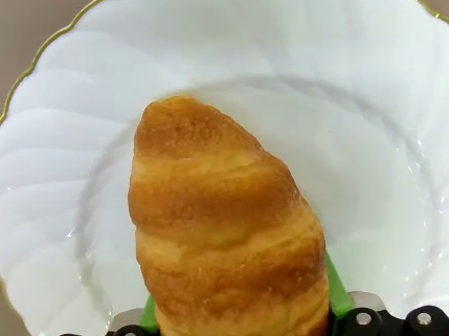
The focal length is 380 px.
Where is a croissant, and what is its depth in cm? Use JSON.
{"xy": [229, 237], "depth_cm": 10.1}
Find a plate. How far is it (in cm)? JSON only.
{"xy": [353, 81], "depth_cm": 11.3}
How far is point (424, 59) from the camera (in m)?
0.11
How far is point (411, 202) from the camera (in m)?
0.13
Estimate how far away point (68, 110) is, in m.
0.12
